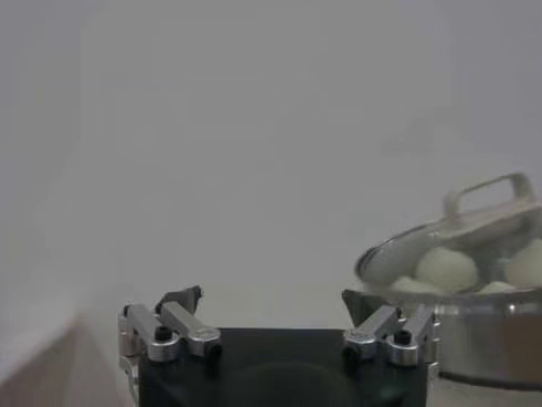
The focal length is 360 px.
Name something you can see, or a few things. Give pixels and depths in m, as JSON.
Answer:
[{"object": "covered steamer", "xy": [522, 321], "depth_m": 0.256}]

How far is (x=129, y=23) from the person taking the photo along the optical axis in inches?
27.32

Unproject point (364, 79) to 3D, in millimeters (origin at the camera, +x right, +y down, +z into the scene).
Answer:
(179, -237, 700)

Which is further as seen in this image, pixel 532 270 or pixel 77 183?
pixel 77 183

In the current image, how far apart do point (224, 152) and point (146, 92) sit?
0.632 ft

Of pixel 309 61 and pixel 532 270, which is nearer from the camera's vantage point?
pixel 532 270

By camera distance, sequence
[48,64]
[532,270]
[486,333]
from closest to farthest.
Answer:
[486,333]
[532,270]
[48,64]

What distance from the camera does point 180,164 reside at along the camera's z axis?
703 millimetres

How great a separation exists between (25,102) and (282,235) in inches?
22.38

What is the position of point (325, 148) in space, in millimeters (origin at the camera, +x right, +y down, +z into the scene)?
(104, -105, 706)

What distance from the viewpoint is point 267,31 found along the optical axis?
695 mm

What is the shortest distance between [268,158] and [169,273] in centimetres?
29.7

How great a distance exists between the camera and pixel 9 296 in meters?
0.699

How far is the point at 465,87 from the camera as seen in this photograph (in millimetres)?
693

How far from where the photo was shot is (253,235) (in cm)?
70.8

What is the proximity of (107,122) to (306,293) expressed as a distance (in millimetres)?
513

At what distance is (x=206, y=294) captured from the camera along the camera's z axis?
707 mm

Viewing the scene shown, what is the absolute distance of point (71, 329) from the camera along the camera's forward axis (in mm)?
699
